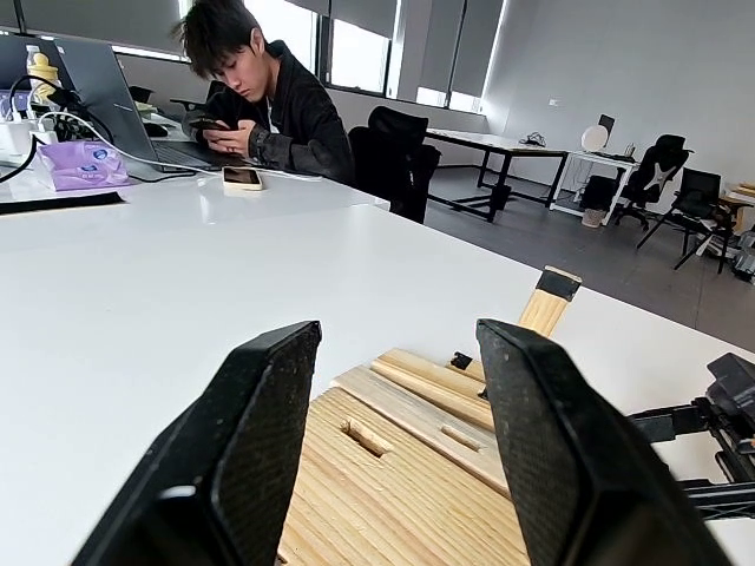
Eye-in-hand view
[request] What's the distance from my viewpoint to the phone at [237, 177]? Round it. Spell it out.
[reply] Eighty-five centimetres
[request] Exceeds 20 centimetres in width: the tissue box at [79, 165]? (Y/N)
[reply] N
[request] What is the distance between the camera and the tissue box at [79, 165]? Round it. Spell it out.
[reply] Sixty-two centimetres
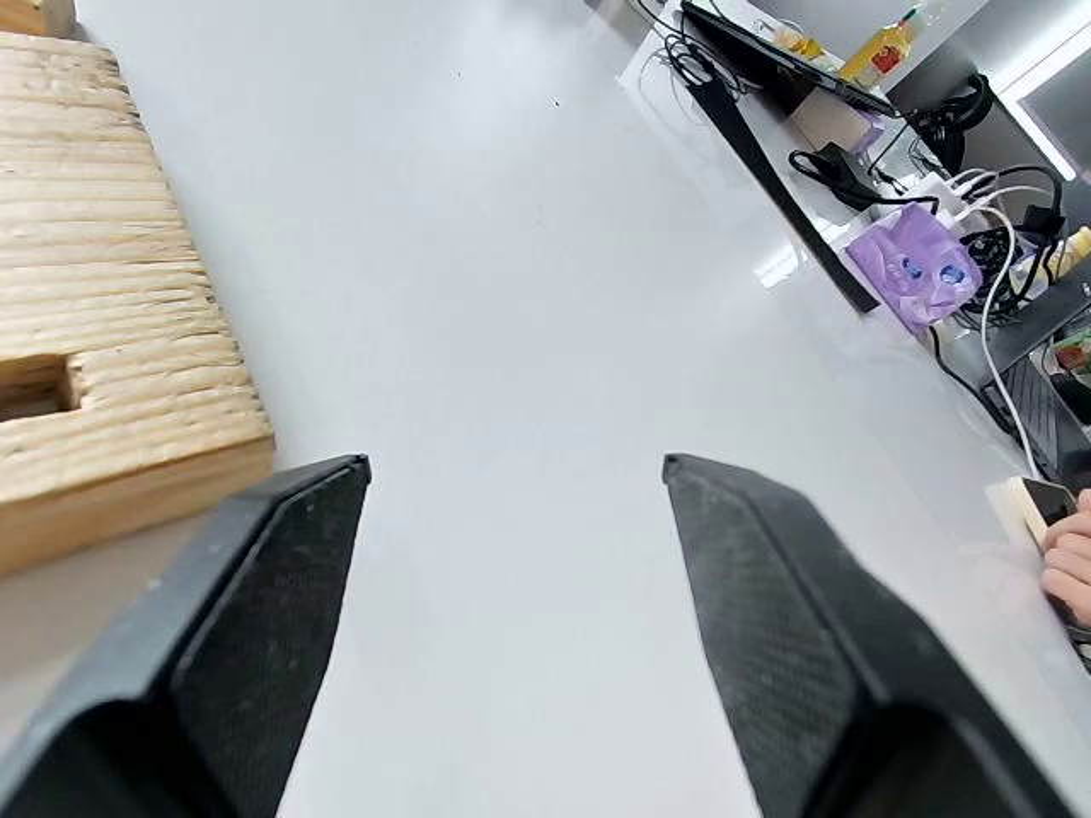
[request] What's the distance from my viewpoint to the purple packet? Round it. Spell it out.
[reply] Fifty-one centimetres
